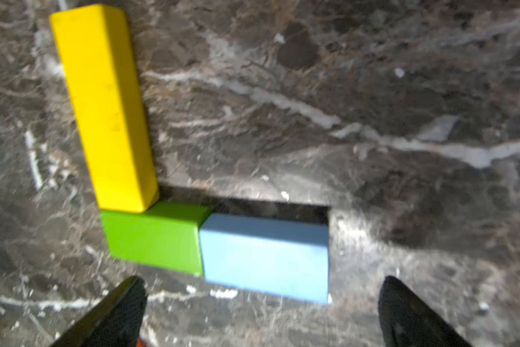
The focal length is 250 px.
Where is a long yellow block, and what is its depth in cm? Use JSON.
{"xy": [92, 37], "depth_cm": 10.7}
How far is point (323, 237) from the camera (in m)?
0.106
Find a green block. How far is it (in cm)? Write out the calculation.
Pixel: (152, 237)
Edges: (149, 264), (156, 203)
Size in pixels = √((156 − 149)² + (264 − 203)²) = 61 px
Real size ≈ 3.2 cm
Distance from the camera = focal length × real size ÷ size in pixels = 250 × 3.2 ÷ 61 = 13.1 cm
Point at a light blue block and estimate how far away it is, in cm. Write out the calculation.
Pixel: (261, 255)
Edges: (201, 251), (328, 264)
Size in pixels = √((328 − 201)² + (264 − 251)²) = 128 px
Real size ≈ 5.9 cm
Distance from the camera = focal length × real size ÷ size in pixels = 250 × 5.9 ÷ 128 = 11.5 cm
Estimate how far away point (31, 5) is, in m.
0.129
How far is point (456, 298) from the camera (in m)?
0.106
